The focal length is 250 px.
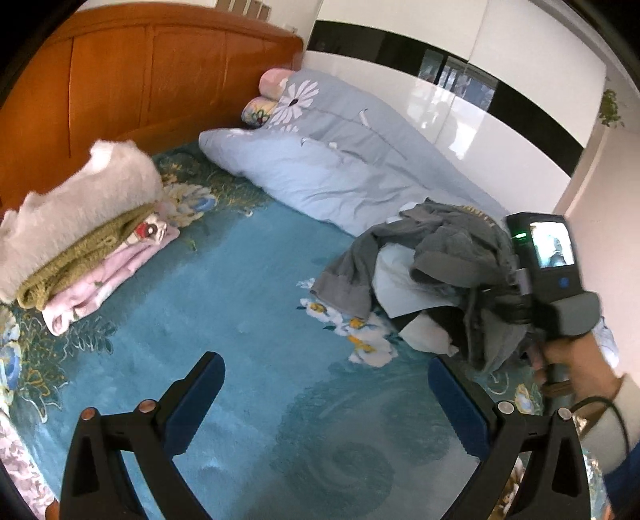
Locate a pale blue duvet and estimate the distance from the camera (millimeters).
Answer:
(340, 160), 554 millimeters

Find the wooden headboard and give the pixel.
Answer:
[140,80]

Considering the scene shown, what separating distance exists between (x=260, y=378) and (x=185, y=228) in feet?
1.07

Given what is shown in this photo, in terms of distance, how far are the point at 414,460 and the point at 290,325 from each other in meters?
0.25

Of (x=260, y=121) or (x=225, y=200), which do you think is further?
(x=260, y=121)

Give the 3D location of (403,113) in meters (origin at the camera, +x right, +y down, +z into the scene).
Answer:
(0.514, -1.054, 1.275)

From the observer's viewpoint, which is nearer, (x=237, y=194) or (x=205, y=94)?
(x=237, y=194)

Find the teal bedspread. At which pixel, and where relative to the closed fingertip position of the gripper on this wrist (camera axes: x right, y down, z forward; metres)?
(240,304), offset (-0.120, 0.007, 0.204)

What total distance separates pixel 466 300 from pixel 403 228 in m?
0.17

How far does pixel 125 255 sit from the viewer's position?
0.915 ft

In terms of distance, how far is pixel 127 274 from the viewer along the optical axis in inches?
11.42

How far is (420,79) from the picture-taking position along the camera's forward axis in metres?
1.10

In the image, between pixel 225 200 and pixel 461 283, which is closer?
pixel 461 283

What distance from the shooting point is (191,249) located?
1.247ft

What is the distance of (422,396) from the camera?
0.29 m

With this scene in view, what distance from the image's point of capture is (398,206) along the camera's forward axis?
60.0 cm

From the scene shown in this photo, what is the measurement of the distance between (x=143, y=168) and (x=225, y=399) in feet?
1.10

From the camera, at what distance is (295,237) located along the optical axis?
481 mm

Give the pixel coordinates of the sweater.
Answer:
(452,256)

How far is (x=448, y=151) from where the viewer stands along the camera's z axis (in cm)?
132.2

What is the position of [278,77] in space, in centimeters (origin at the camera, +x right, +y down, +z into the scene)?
(-20.3, -87.2, 80.2)
